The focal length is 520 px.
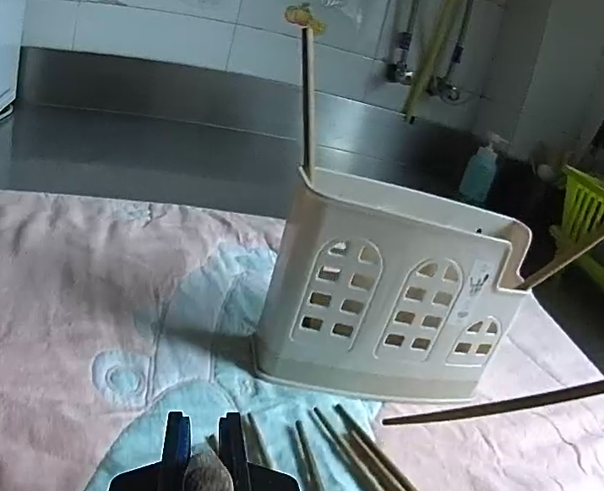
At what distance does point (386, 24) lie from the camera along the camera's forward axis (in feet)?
3.689

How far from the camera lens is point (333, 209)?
313 millimetres

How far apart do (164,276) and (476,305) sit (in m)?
0.264

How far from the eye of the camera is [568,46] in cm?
109.9

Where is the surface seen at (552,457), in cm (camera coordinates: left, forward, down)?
(-21.6, 37.2, 16.6)

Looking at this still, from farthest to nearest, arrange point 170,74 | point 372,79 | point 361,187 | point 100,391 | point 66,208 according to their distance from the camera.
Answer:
1. point 372,79
2. point 170,74
3. point 66,208
4. point 361,187
5. point 100,391

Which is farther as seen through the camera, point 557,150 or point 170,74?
point 557,150

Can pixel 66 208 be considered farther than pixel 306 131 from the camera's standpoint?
Yes

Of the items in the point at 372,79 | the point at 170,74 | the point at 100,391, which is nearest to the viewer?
the point at 100,391

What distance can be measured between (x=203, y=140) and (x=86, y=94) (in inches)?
10.92

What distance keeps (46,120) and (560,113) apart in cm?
117.0

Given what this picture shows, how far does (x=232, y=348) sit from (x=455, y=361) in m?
0.173

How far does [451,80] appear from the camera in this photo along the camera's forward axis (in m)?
1.211

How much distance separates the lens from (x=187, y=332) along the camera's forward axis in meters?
0.387

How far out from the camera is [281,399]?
13.68 inches

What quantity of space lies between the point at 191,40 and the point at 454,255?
0.876 metres

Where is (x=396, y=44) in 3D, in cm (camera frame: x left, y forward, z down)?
(-23.5, 115.2, -47.0)

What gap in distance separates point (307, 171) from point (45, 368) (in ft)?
0.709

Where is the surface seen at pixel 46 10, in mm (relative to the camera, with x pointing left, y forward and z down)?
(491, 893, -495)

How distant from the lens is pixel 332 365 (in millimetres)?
363

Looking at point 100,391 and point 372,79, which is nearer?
point 100,391

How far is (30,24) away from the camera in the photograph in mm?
892

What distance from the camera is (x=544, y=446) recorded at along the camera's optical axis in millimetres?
383
